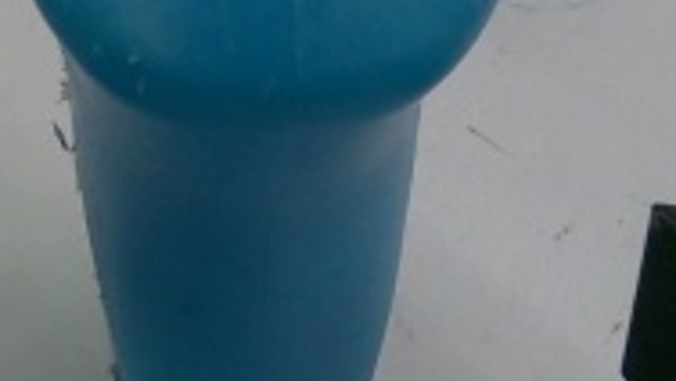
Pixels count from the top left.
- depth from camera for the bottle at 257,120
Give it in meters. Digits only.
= 0.062
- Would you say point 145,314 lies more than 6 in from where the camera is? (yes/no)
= No
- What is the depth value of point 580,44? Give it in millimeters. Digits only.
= 299
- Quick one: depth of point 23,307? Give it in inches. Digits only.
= 8.0
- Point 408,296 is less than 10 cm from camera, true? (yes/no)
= No
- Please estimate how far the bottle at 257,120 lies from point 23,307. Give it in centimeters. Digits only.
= 16.7
